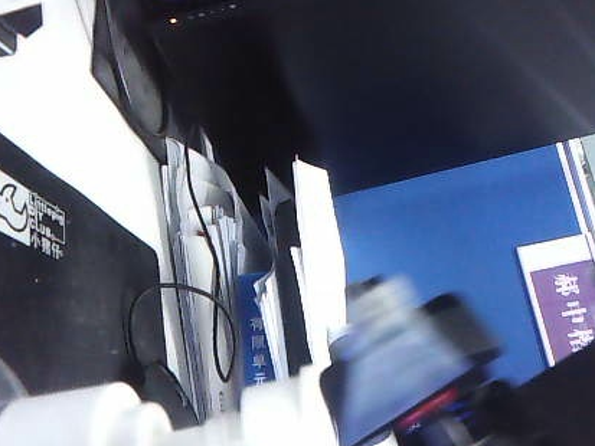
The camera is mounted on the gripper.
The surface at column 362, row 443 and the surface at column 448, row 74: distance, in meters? Close to 0.489 m.
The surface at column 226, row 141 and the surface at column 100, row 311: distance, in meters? Close to 0.307 m.
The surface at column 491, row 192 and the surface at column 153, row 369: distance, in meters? Close to 0.510 m.
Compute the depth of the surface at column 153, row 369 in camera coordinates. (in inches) The depth is 17.7 in.
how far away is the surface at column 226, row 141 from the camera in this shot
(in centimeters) Its depth is about 69.1 cm.
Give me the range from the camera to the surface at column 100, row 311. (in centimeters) The surface at column 100, row 311 sits about 42.4 cm away.
